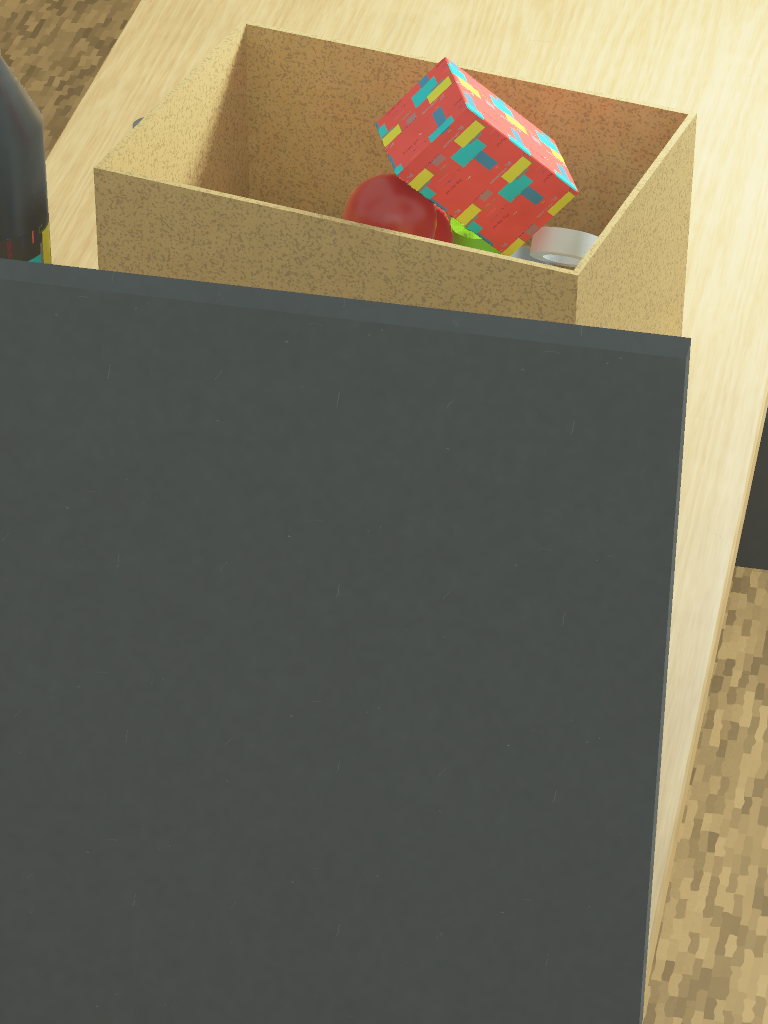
What's the camera's distance to the spot at (510, 242) (centimeters)? Roughly is fine. 249
What's the range from the camera to the box at (476, 157) (centimeters)? Roughly is fine. 243
Tell me the distance between the camera and the spot at (625, 157). Report lengths in centimeters. Roughly is fine. 257
Tell me whether the spot at (569, 72) is closer to the camera than the spot at (647, 219). No.
